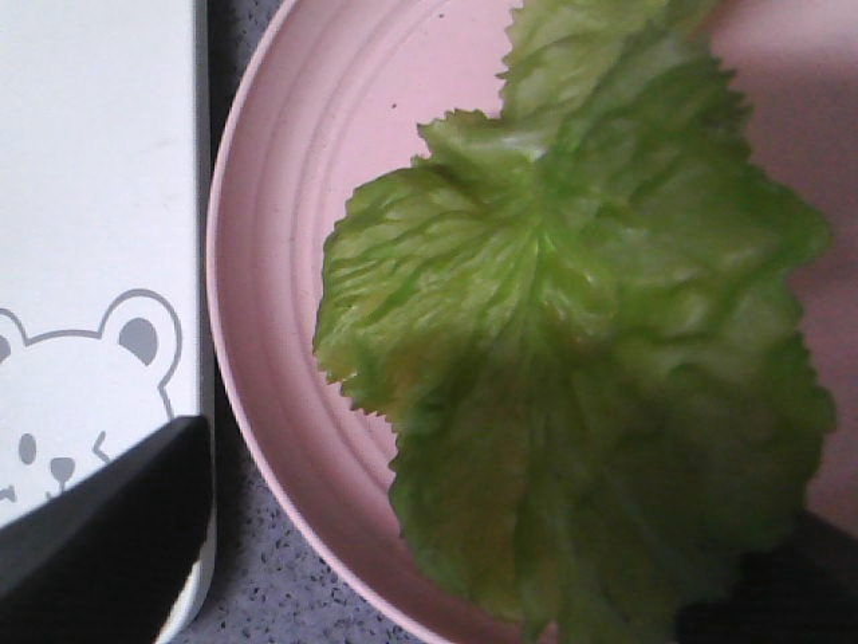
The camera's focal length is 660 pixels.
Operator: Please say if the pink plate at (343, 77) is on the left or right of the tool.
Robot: left
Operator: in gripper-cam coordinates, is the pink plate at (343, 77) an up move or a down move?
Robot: up
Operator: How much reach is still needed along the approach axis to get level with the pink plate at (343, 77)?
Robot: roughly 9.6 cm
